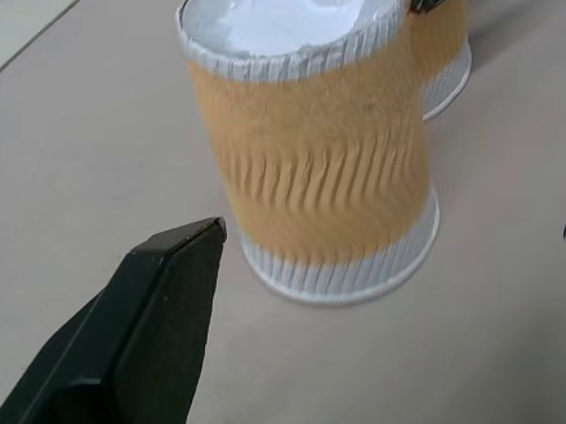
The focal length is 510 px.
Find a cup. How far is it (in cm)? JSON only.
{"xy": [293, 31], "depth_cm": 11.9}
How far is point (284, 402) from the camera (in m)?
0.147
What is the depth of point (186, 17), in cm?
12.5
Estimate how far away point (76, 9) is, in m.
0.304
